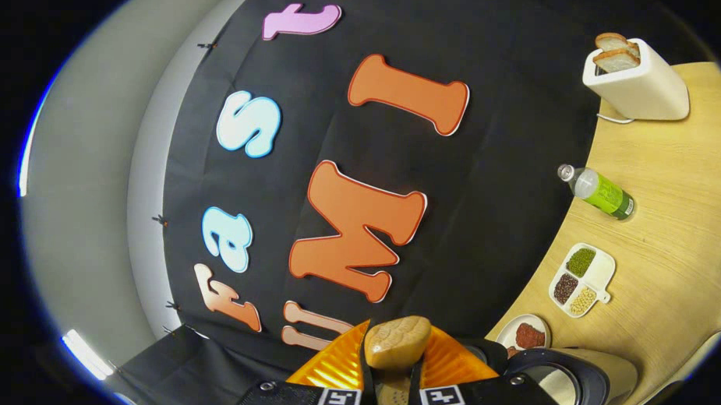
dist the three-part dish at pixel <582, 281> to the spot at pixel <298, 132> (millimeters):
784
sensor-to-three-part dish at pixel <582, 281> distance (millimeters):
338
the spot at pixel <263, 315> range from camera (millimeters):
794
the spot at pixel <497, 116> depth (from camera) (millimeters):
506
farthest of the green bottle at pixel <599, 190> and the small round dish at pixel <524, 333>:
small round dish
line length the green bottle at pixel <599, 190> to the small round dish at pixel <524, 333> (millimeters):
447
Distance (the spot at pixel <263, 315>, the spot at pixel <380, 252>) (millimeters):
555
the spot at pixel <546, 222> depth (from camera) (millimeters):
533
